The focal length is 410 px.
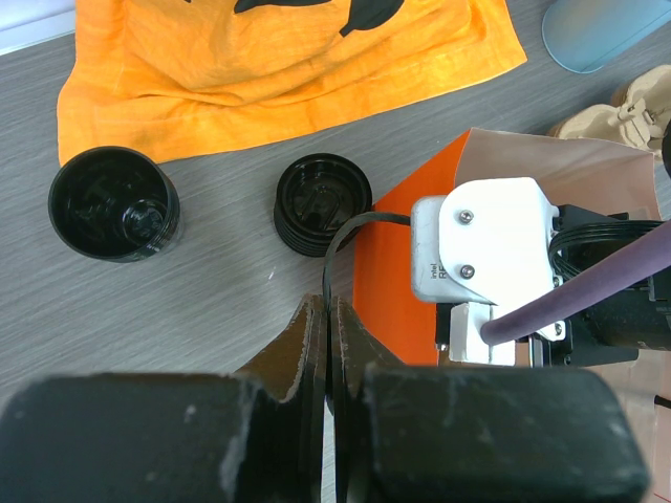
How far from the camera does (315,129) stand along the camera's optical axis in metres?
0.47

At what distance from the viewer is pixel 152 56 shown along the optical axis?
39.6cm

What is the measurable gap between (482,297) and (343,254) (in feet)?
1.06

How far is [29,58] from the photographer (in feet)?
1.41

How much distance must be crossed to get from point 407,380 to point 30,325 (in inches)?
19.16

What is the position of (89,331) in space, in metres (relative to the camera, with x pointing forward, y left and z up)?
(0.413, 0.250, -0.079)

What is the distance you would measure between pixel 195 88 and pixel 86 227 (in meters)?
0.17

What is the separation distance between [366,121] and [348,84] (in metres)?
0.05

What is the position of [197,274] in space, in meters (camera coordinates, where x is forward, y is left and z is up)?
(0.436, 0.147, -0.022)

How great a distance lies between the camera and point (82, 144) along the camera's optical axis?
1.373ft

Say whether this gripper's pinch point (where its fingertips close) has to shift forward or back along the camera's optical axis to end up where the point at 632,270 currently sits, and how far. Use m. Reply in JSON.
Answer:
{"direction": "back", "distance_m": 0.068}

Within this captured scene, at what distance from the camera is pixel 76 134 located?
417mm

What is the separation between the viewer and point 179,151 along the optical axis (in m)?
0.44

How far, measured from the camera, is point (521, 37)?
1.746 feet

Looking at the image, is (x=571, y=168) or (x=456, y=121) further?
(x=456, y=121)

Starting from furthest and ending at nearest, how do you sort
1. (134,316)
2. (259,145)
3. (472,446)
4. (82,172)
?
1. (259,145)
2. (134,316)
3. (82,172)
4. (472,446)

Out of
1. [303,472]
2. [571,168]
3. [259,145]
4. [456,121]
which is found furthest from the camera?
[456,121]

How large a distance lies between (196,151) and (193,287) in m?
0.15

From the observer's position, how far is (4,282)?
40.4cm

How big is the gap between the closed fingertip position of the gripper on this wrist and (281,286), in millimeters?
306

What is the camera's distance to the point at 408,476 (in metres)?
0.03

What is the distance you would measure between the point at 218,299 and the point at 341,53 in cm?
27.6

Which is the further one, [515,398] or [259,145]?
[259,145]

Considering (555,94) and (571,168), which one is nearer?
(571,168)

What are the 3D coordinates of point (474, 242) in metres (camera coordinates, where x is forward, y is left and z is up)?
(0.147, -0.049, 0.004)

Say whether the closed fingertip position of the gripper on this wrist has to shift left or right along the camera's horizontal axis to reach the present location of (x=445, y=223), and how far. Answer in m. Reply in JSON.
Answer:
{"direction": "right", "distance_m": 0.043}

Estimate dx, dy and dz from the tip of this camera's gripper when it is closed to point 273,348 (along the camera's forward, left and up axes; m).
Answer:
(-0.055, 0.011, -0.003)
